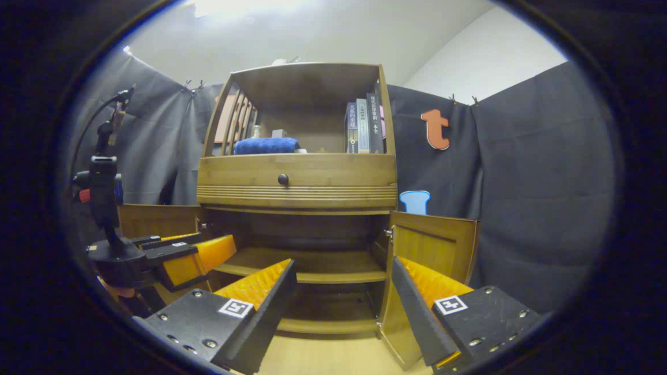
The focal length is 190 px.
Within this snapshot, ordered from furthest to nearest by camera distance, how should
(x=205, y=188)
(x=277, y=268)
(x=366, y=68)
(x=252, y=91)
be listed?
(x=252, y=91)
(x=366, y=68)
(x=205, y=188)
(x=277, y=268)

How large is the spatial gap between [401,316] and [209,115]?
121.4 centimetres

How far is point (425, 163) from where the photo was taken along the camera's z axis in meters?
0.852

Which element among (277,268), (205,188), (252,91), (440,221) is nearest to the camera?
(277,268)

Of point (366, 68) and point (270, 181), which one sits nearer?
point (270, 181)

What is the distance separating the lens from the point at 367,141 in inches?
22.06

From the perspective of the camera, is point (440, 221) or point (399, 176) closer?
point (440, 221)

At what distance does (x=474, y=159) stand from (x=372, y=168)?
86.1cm

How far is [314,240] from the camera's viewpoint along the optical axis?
727 mm

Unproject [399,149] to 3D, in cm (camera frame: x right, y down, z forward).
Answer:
(33.6, -21.8, 85.9)

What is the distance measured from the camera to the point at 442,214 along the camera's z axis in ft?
2.652

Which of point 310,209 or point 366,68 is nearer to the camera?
point 310,209

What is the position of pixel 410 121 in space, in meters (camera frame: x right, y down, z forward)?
(0.431, -0.424, 0.891)

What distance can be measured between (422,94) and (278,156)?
42.06 inches

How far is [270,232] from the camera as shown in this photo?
2.376ft

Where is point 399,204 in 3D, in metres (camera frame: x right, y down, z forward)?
(0.313, 0.090, 0.812)

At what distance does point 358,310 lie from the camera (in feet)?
1.882

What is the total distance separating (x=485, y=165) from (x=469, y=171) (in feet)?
0.446

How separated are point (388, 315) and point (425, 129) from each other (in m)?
1.012

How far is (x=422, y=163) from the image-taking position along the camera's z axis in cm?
85.1

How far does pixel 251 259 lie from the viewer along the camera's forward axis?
54.2cm

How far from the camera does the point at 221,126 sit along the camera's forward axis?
71.6 centimetres

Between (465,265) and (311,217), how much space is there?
2.047 feet
